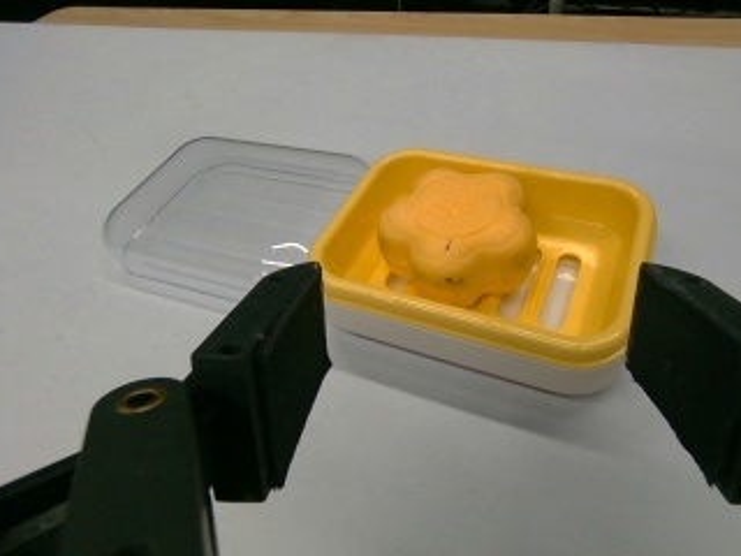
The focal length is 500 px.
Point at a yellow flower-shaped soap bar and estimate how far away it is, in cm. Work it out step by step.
Pixel: (457, 237)
Opposite edges: (378, 237), (536, 237)
Apparent size = 536 - 378 = 158 px
True size ~ 6.1 cm
Distance from the camera = focal length * true size / apparent size = 500 * 6.1 / 158 = 19.3 cm
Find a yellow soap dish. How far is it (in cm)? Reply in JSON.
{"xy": [538, 337], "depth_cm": 16.8}
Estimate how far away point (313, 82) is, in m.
0.372
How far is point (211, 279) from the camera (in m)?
0.253
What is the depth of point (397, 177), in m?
0.244
